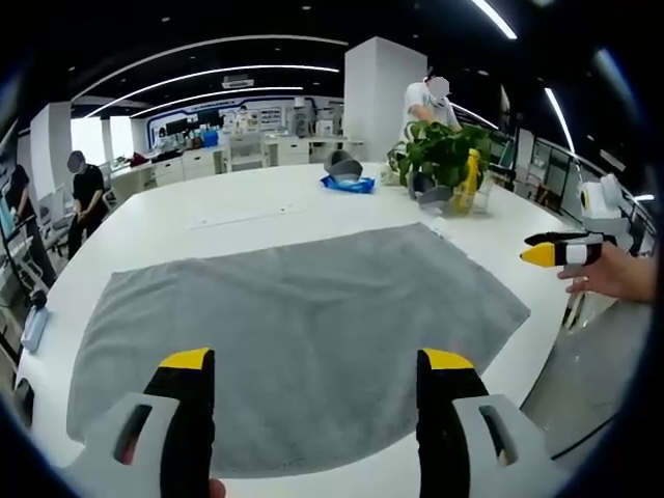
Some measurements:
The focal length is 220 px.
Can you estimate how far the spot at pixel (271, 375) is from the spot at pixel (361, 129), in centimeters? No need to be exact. 357
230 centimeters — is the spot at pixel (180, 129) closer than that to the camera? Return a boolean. False
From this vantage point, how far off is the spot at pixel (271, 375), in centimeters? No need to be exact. 19
